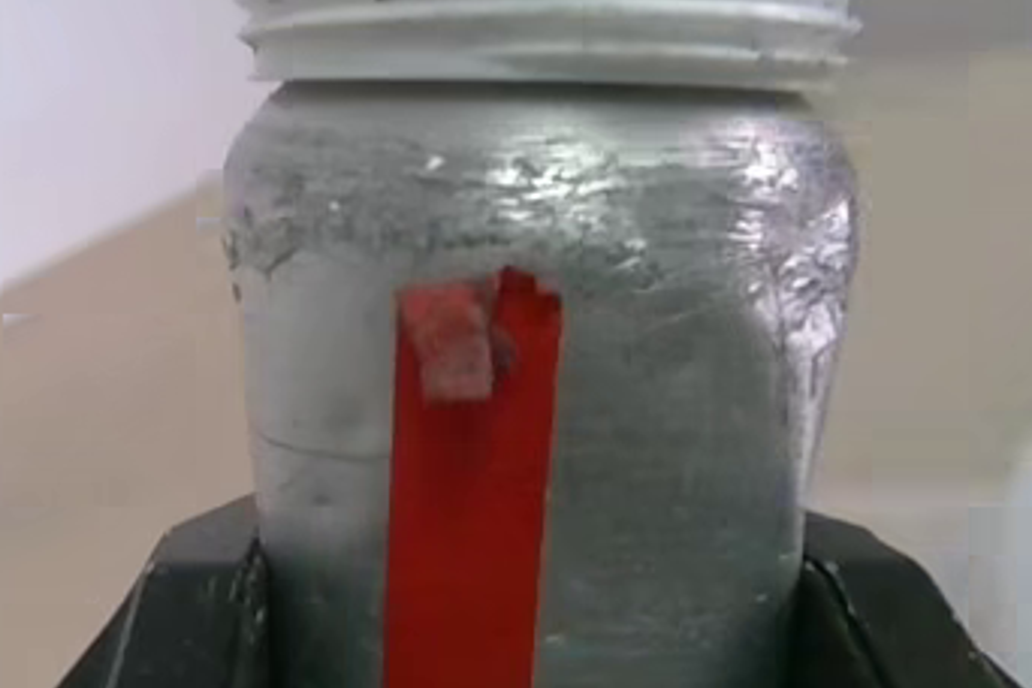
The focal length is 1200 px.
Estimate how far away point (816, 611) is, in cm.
7.5
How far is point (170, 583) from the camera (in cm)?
7.7
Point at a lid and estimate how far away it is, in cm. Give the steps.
Location: (641, 13)
Edges: (245, 7), (852, 18)
Span in the image = sqrt((852 - 245)**2 + (18 - 7)**2) = 607 px
True span ~ 3.6 cm
Depth = focal length * true span / span in the image = 1200 * 3.6 / 607 = 7.1 cm
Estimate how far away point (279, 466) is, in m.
0.08
